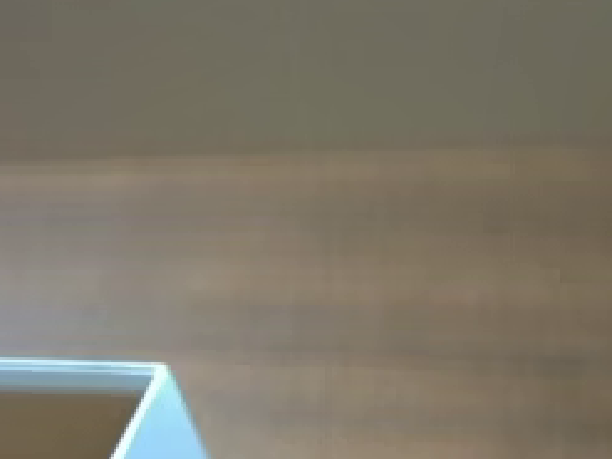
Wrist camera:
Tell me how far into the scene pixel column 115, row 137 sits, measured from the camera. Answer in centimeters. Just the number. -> 70.4
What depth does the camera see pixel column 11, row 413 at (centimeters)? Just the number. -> 35.7
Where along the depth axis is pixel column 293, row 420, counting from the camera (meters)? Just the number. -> 0.416
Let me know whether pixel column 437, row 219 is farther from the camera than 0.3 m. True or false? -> true
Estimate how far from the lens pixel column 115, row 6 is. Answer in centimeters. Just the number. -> 62.9
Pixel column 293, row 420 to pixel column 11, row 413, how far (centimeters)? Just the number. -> 13.3
